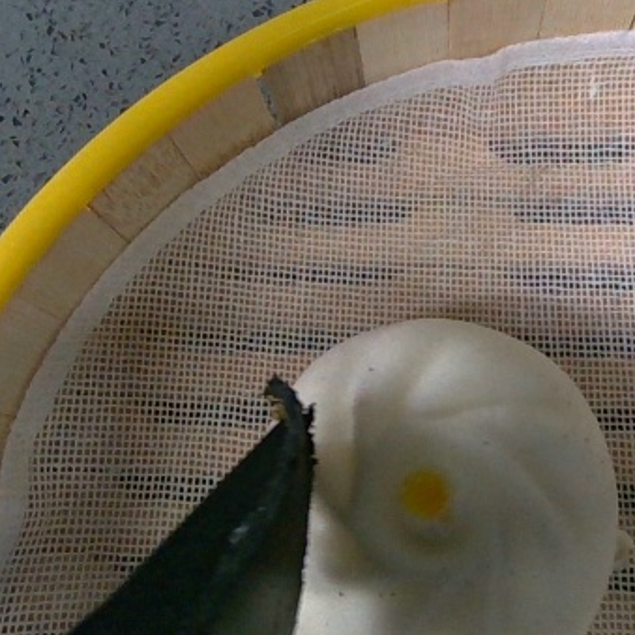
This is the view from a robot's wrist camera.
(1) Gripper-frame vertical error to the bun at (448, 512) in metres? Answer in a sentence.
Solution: The gripper's vertical error to the bun at (448, 512), expressed in its own frame, is 0.006 meters down.
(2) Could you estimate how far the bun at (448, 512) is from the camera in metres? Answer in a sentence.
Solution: From where the picture was taken, the bun at (448, 512) is about 0.098 meters away.
